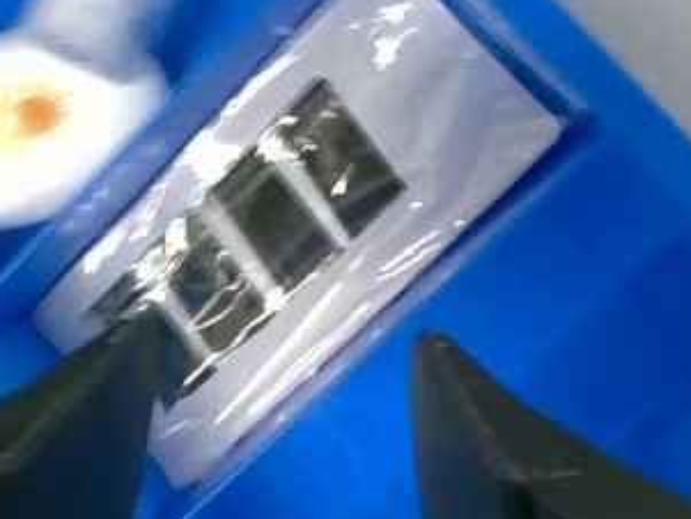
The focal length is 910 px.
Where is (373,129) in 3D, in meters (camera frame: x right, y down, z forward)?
(0.008, -0.040, 0.278)

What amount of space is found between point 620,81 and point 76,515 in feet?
0.48

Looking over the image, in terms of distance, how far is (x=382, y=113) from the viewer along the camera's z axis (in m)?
0.28

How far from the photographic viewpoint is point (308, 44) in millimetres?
275

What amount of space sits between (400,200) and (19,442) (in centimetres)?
19.8

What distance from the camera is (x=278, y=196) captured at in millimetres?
285

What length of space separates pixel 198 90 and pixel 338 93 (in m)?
0.04

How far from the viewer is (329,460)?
30.3 cm

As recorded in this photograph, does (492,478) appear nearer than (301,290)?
Yes

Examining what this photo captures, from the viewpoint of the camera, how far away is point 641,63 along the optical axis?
10.83 inches

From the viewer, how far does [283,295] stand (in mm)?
290

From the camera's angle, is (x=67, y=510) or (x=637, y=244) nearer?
(x=67, y=510)

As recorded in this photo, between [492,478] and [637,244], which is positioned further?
[637,244]

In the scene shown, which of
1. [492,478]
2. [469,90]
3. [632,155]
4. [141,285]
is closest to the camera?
[492,478]

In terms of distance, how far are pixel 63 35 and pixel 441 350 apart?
0.548 ft

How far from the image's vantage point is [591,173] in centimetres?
27.5

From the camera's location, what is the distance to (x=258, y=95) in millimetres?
279

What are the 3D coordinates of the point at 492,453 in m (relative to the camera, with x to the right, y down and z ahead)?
(0.015, 0.020, 0.092)

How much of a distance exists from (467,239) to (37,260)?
0.13 m

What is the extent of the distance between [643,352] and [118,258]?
0.17m

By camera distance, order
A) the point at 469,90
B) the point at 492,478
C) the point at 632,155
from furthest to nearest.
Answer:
the point at 469,90, the point at 632,155, the point at 492,478

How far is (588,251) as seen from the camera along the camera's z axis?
0.28 m

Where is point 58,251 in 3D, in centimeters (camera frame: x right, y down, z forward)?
(-9.1, -0.3, 28.4)
